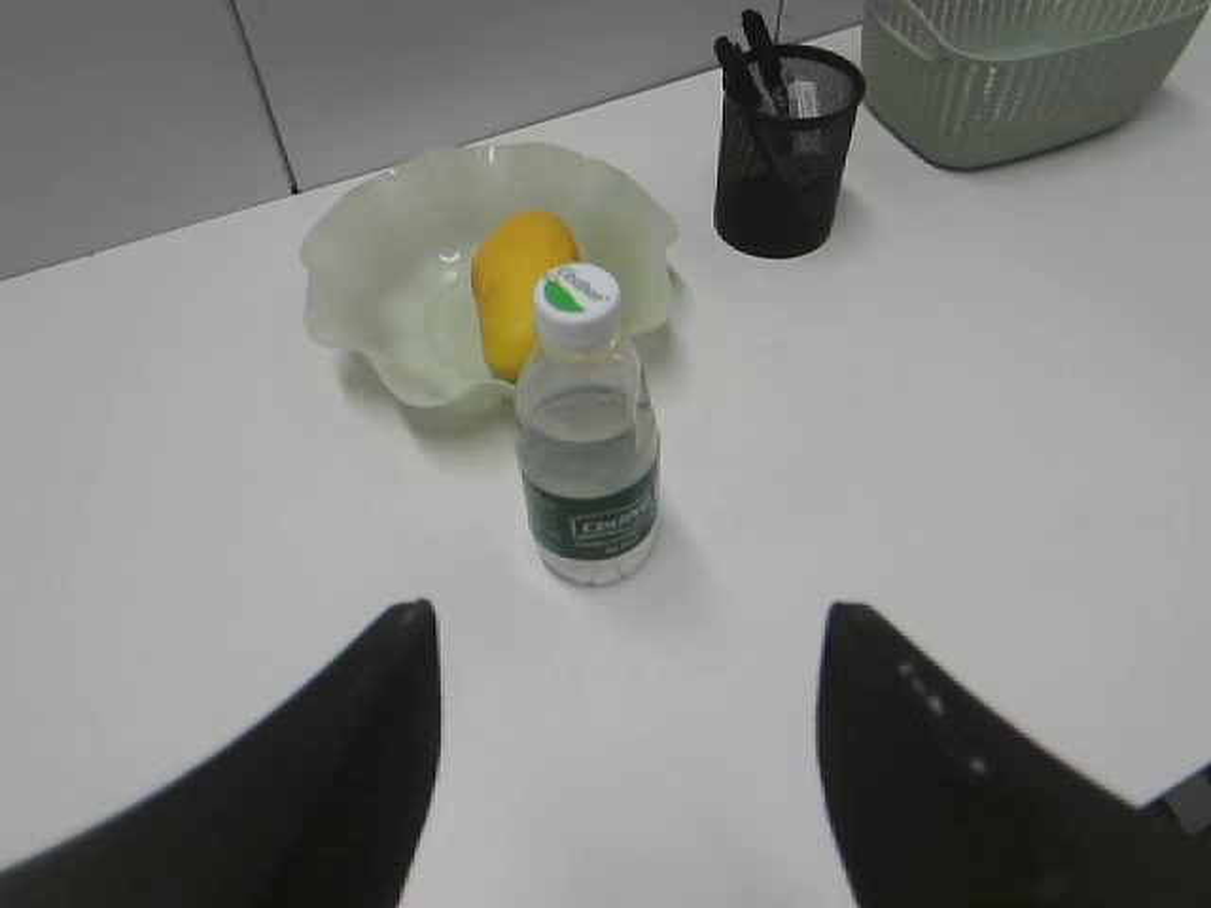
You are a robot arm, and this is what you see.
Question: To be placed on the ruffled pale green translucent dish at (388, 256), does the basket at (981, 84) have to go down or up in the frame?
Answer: down

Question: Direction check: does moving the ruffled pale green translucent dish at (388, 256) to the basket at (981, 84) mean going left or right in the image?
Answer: right

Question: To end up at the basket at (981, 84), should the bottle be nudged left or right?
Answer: right

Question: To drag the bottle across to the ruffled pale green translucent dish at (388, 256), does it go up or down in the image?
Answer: up

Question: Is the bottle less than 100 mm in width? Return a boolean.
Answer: True

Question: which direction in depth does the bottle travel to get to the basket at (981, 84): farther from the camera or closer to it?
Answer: farther

